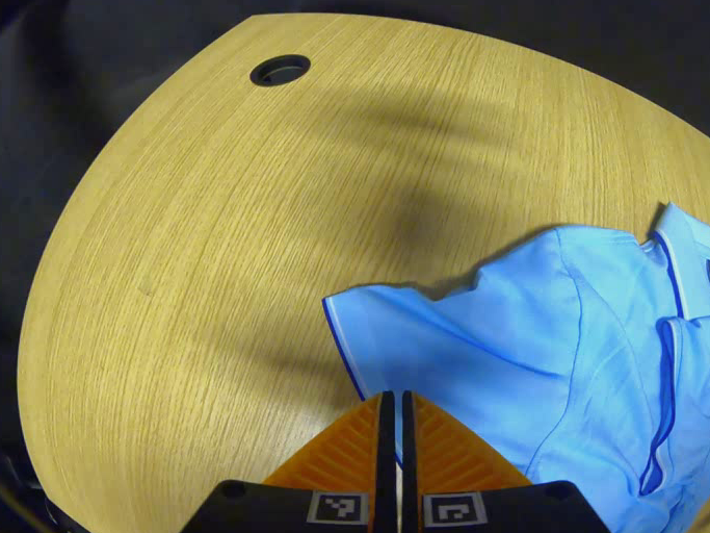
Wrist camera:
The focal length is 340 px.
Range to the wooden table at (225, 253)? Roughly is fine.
I'd estimate 21 cm.

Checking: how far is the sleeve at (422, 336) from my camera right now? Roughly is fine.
Somewhere near 16 cm.

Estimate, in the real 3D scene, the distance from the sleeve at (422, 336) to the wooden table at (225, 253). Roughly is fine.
About 14 cm.

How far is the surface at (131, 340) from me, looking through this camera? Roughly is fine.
Its depth is about 20 cm.

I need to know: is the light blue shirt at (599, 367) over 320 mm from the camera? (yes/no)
no

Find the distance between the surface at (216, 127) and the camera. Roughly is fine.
I'd say 25 cm.

